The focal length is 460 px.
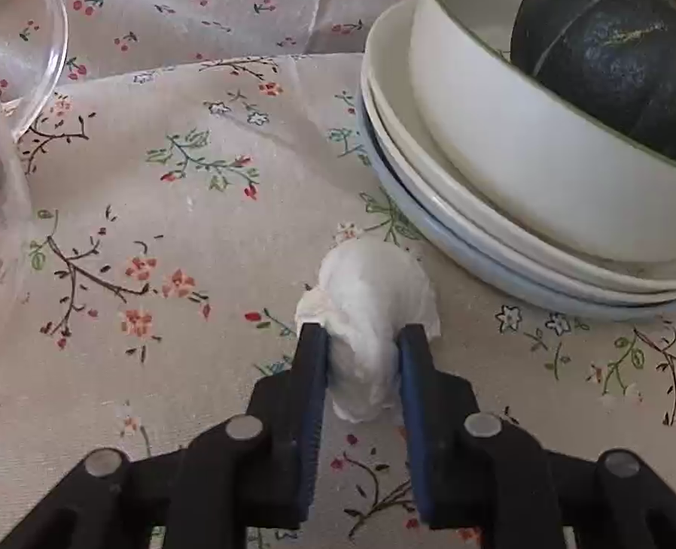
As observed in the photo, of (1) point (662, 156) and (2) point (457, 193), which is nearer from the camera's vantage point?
(1) point (662, 156)

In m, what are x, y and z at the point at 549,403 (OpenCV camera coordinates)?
(0.064, 0.041, 0.127)

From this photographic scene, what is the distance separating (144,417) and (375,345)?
2.52 inches

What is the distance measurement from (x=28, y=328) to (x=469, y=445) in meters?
0.125

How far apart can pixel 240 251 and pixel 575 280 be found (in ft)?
0.330

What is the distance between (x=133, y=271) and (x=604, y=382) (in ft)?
0.509

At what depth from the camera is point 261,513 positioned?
0.070 meters

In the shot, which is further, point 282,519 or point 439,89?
point 439,89

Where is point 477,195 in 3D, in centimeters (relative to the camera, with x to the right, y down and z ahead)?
(3.9, -2.2, 12.4)

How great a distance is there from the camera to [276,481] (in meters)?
0.073

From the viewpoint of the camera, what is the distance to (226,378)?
4.80 inches

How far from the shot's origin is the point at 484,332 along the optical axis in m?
0.138

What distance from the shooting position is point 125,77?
185mm

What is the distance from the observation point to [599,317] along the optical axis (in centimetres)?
12.9

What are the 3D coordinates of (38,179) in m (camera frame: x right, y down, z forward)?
(-0.117, -0.034, 0.150)

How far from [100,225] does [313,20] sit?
15.6 centimetres

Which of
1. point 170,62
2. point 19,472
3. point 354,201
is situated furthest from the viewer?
point 170,62

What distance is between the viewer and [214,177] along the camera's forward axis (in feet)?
0.522

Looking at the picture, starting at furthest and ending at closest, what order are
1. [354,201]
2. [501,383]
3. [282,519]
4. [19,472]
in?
[354,201] → [501,383] → [19,472] → [282,519]

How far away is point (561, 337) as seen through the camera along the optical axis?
0.454ft

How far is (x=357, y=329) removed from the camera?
11.0 centimetres

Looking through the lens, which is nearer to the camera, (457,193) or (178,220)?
(457,193)
